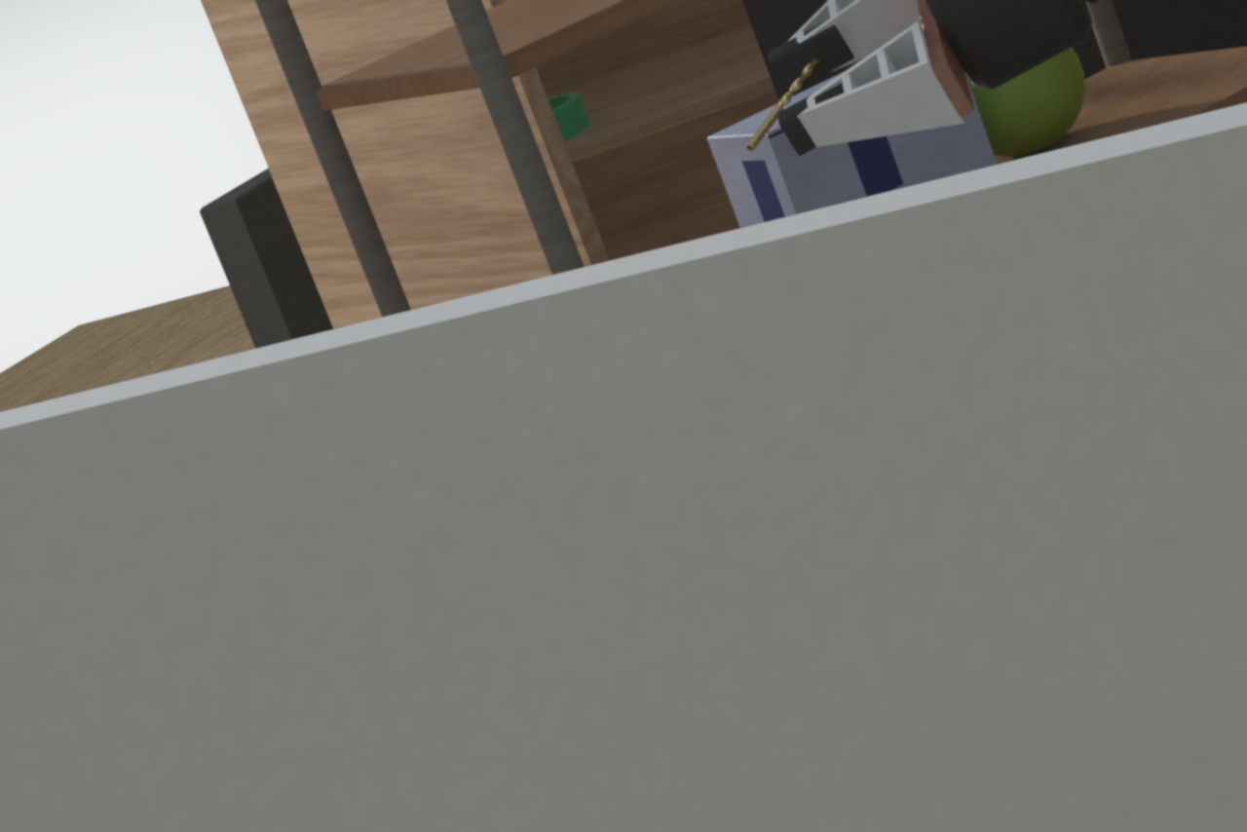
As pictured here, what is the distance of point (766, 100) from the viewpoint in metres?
2.75

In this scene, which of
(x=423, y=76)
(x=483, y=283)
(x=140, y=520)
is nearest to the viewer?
(x=140, y=520)

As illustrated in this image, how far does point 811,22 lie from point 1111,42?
678 millimetres

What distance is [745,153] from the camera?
5.512 ft

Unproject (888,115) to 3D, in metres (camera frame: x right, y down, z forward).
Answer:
(0.094, -0.106, 1.178)

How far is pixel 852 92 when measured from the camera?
1.18m

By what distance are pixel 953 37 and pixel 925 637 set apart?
1.451 feet

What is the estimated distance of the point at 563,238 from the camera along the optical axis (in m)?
1.49

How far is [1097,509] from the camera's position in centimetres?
74.5

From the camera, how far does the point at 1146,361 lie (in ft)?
2.38

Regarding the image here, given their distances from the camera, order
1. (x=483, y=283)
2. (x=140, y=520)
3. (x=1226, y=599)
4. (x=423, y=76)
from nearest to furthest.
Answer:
(x=1226, y=599)
(x=140, y=520)
(x=423, y=76)
(x=483, y=283)

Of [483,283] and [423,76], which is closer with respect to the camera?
[423,76]

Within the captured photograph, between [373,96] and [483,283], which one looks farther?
[483,283]

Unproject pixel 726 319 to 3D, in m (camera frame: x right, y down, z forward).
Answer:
(0.024, -0.022, 0.771)

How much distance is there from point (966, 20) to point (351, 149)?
1.23 metres

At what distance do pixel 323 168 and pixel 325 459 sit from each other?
2.652 ft

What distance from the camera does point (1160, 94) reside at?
1778 mm

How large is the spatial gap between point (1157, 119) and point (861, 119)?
572 mm

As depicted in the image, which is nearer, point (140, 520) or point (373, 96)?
point (140, 520)

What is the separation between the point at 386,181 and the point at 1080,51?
1.830ft

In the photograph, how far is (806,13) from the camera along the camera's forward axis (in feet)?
6.81

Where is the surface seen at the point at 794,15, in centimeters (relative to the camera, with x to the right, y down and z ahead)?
(10.6, -25.0, 208.0)

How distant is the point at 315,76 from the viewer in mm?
1627
